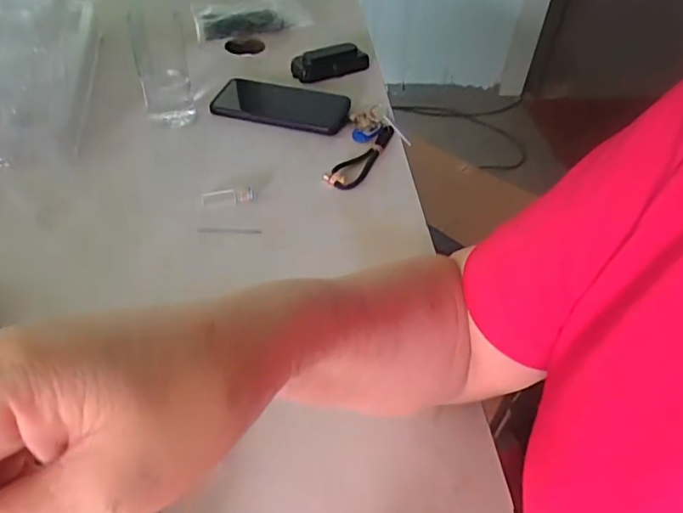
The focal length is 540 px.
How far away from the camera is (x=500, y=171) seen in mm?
2166

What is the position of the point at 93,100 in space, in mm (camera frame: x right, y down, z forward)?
(-277, -174, 609)

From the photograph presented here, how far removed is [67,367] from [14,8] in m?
0.496

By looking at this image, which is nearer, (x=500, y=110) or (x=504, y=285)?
(x=504, y=285)

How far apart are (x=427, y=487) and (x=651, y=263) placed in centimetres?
21.7

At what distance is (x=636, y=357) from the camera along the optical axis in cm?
22.1

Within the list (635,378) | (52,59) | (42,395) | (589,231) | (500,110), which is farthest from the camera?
(500,110)

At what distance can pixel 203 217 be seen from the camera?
548 mm

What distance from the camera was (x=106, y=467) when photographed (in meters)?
0.151

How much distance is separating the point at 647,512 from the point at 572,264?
0.118 metres

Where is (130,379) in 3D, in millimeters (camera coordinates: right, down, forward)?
(-61, 36, 158)

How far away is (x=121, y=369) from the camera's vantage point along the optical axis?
0.520 ft

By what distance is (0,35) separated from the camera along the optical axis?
52.1 cm

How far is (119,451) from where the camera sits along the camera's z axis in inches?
6.04

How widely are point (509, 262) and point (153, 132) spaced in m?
0.496

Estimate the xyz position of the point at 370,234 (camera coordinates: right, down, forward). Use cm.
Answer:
(3.0, -2.2, 56.2)

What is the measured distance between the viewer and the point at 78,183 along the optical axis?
626 millimetres

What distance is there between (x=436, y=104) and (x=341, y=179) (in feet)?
6.987

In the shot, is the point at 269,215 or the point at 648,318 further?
the point at 269,215

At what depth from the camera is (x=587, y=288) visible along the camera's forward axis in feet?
0.900

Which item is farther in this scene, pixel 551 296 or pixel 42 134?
pixel 42 134

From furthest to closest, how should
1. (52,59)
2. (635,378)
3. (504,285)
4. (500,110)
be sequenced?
(500,110) > (52,59) > (504,285) > (635,378)

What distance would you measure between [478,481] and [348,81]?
0.594 meters
